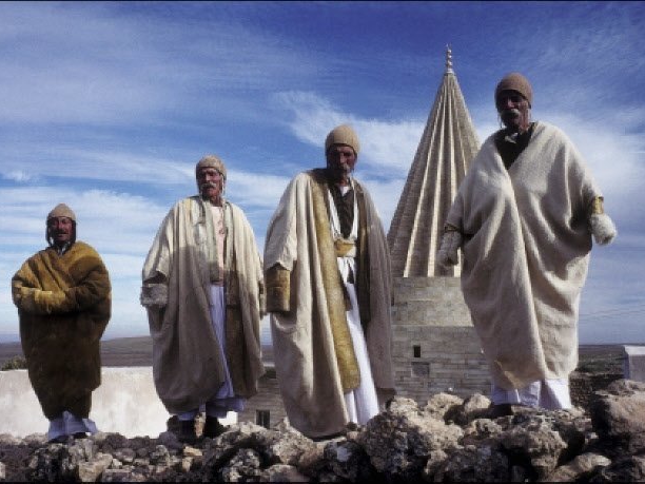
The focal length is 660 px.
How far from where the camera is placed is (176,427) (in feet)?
16.5

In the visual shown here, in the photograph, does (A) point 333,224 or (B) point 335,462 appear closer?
(B) point 335,462

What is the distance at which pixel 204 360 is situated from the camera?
4.68 metres

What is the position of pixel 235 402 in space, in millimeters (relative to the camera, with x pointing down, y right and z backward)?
(1158, -628, -4786)

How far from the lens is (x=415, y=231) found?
2119 centimetres

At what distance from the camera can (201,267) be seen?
15.9 feet

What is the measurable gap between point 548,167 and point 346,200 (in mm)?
1258

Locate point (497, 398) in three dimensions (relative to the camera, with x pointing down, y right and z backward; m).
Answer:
(0.89, 1.01, -3.81)

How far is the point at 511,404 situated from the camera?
12.3 feet

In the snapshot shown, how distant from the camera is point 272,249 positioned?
4106 mm

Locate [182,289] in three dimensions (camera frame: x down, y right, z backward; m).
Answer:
(0.34, -1.01, -4.79)

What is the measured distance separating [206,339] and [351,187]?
1.50 m

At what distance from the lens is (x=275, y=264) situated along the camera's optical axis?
403 cm

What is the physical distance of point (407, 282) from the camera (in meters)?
18.1

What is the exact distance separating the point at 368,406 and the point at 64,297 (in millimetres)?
2224

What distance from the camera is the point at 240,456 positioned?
10.3 feet

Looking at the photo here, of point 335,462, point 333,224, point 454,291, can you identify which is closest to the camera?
point 335,462

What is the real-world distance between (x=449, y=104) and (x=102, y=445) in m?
20.4

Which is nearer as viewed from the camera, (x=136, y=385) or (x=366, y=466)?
(x=366, y=466)

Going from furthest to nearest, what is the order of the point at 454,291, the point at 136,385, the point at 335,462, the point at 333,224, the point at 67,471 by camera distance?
the point at 454,291 → the point at 136,385 → the point at 333,224 → the point at 67,471 → the point at 335,462

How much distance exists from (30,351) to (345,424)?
91.7 inches

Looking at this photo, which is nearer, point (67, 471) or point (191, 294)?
point (67, 471)

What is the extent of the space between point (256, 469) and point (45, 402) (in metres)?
2.21
